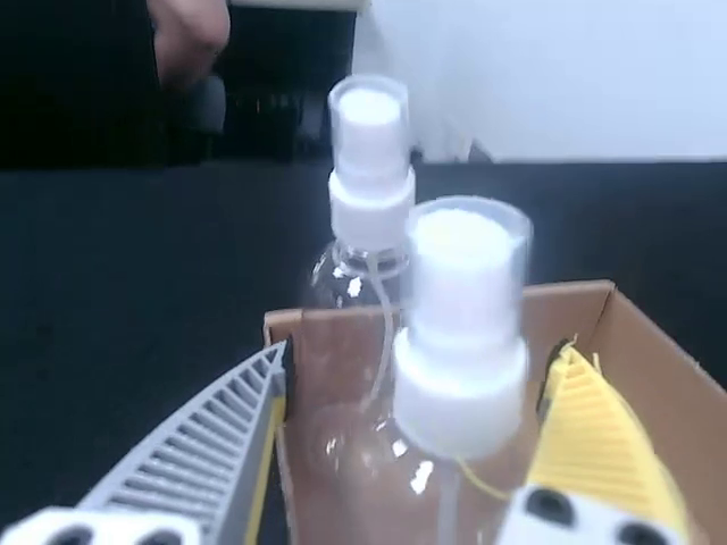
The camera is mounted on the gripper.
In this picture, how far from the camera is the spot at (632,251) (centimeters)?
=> 38.0 cm.
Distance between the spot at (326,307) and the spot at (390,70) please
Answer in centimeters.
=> 174.3 cm.
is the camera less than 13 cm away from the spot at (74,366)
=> Nope.
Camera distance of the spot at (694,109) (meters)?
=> 0.825 m.
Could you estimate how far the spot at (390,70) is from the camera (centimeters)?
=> 174.6 cm.
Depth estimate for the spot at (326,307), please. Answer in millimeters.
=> 143 mm.
